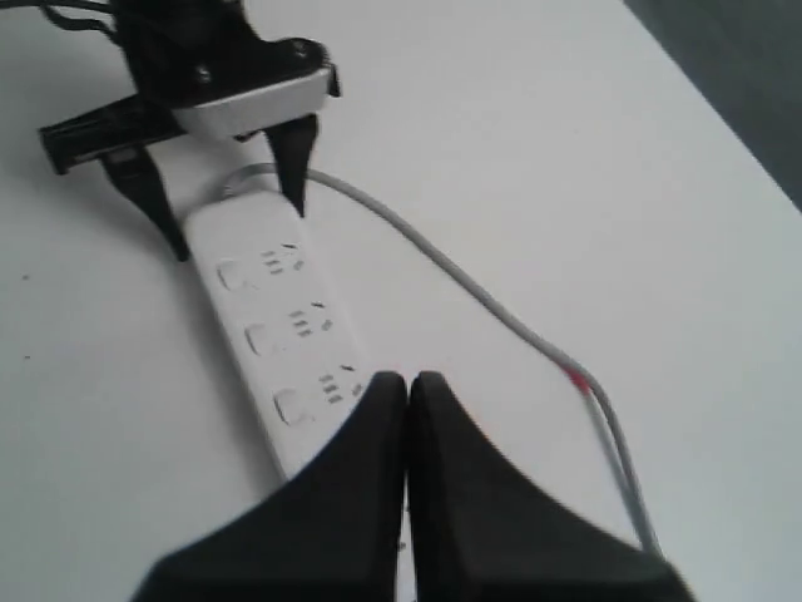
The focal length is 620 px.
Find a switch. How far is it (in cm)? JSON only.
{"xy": [288, 398], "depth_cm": 34.8}
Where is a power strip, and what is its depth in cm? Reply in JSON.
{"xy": [307, 370], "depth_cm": 35.7}
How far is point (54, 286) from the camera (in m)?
0.37
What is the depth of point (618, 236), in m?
0.49
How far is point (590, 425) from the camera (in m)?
0.42
